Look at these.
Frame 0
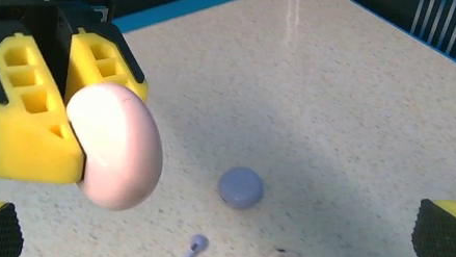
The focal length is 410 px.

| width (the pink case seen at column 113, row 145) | 2.8 centimetres |
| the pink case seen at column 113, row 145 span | 4.7 centimetres |
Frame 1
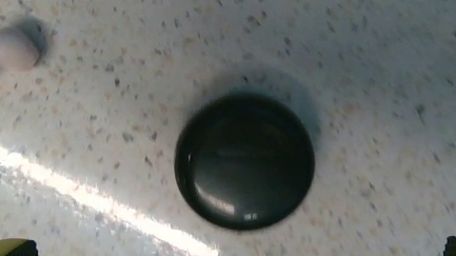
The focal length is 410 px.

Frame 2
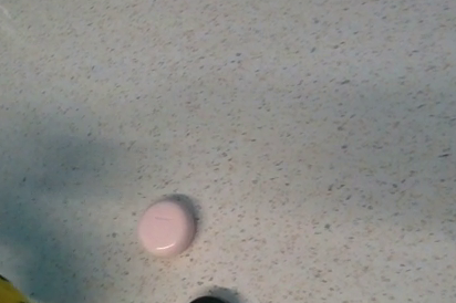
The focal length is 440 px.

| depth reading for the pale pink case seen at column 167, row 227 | 35.5 centimetres |
